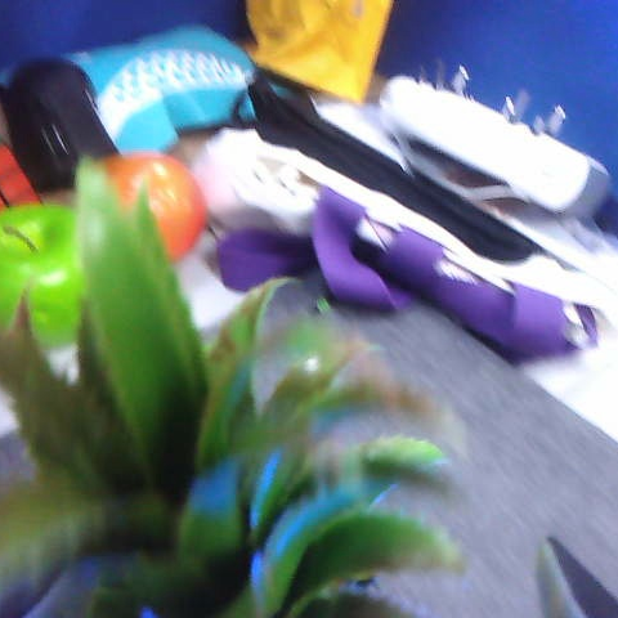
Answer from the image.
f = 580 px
Query: Is the bag @ (527, 437) at a distance of less than 11cm from the tips of the gripper fingers?
Result: No
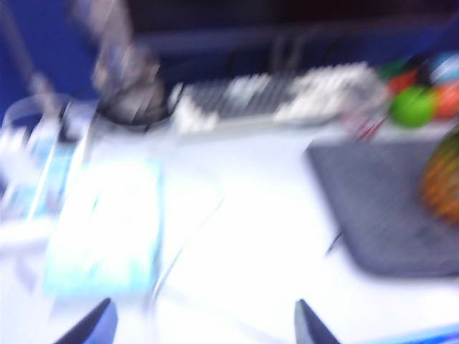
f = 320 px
Query: Is the gray bag @ (380, 208) at a distance of less than 20cm from the tips of the gripper fingers?
Result: No
